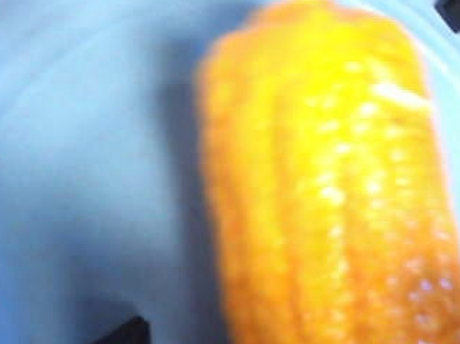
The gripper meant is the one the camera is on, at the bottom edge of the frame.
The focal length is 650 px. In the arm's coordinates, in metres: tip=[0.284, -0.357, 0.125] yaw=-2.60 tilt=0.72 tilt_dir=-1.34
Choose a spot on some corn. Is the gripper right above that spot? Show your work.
Corn: at (340, 304)
Spot straight below the gripper: (320, 332)
Error right in the picture ≈ -0.003 m
Error up in the picture ≈ 0.003 m
Picture right, in the arm's axes = (cos(yaw), sin(yaw)) = (cos(-2.60), sin(-2.60)) = (-0.857, -0.516)
Picture up, in the arm's axes = (-sin(yaw), cos(yaw)) = (0.516, -0.857)
Move = error right · picture right + error up · picture up = -0.003 · (-0.857, -0.516) + 0.003 · (0.516, -0.857) = (0.004, -0.001) m
Goal = tip + move = (0.284, -0.357) + (0.004, -0.001) = (0.288, -0.358) m
Length of the move = √(0.004² + (-0.001)²) = 0.004 m
Lined up (within 0.02 m)? 0.004 < 0.02, so yes
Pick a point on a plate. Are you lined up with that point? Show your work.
Plate: at (17, 120)
Spot straight below the gripper: (320, 332)
Error right in the picture ≈ -0.061 m
Error up in the picture ≈ 0.042 m
Picture right, in the arm's axes = (cos(yaw), sin(yaw)) = (cos(-2.60), sin(-2.60)) = (-0.857, -0.516)
Picture up, in the arm's axes = (-sin(yaw), cos(yaw)) = (0.516, -0.857)
Move = error right · picture right + error up · picture up = -0.061 · (-0.857, -0.516) + 0.042 · (0.516, -0.857) = (0.074, -0.005) m
Goal = tip + move = (0.284, -0.357) + (0.074, -0.005) = (0.358, -0.362) m
Length of the move = √(0.074² + (-0.005)²) = 0.074 m
Lined up (within 0.02 m)? 0.074 ≥ 0.02, so no
